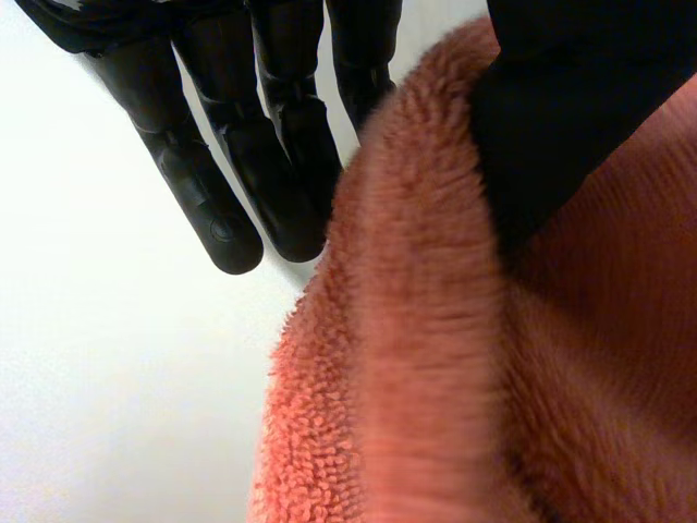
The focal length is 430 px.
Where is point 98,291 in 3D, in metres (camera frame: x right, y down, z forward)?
(-0.237, 0.025, 0.400)

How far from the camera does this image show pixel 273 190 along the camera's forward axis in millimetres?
129

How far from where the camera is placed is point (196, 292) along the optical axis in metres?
0.424

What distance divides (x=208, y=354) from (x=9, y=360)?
0.171 m

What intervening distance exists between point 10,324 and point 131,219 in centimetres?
13.8

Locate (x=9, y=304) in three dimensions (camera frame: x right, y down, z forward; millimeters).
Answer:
(-306, 35, 381)

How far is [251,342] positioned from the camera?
0.439 meters

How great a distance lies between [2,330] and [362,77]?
408 millimetres

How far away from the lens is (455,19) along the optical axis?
0.485 m

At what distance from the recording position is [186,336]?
420mm

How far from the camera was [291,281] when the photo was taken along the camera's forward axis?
0.474 metres

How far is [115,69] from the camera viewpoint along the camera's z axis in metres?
0.107

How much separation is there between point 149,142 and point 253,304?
33.5 centimetres

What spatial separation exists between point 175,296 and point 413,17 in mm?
405

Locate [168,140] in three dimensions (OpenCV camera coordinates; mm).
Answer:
(-53, -36, 124)

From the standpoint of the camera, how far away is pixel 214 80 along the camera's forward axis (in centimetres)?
12.3

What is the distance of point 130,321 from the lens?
40.8 cm
